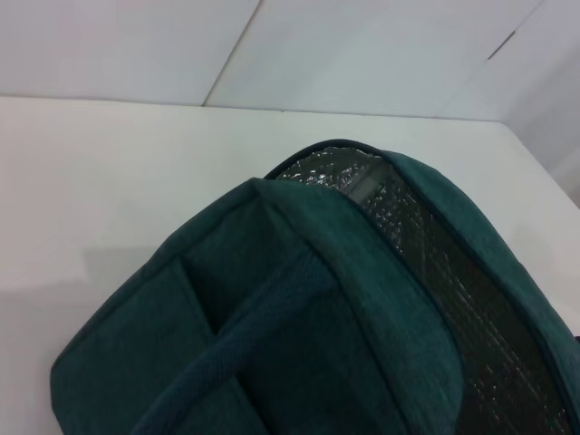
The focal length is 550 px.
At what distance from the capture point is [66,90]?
16.20 inches

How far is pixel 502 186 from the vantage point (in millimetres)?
762

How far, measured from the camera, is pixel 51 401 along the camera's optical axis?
0.28m

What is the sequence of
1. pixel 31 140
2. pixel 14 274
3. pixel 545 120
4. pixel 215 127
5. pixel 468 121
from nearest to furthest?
pixel 14 274
pixel 31 140
pixel 215 127
pixel 468 121
pixel 545 120

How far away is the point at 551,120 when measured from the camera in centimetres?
104.3

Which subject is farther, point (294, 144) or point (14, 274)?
point (294, 144)

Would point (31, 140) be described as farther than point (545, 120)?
No

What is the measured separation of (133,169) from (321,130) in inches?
9.58

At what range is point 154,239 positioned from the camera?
1.254 ft

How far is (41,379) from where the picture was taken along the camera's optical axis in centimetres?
28.7

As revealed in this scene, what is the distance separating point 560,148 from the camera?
1.25 metres

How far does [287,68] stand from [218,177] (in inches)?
5.24

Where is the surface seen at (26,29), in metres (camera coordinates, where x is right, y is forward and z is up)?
(-0.163, 0.352, 0.121)

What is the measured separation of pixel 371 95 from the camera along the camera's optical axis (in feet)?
2.08

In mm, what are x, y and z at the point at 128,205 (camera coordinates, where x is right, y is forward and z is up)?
(-110, 389, 11)

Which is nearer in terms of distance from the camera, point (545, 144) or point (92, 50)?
point (92, 50)

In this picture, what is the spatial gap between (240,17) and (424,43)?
0.25 m

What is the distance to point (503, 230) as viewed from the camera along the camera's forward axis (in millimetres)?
679

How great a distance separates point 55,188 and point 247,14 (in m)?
0.20

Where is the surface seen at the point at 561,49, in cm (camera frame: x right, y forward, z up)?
(39.0, 78.4, 24.1)

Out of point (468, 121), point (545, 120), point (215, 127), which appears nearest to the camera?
point (215, 127)

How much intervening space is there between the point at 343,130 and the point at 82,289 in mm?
373

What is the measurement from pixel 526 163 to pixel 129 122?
652 millimetres
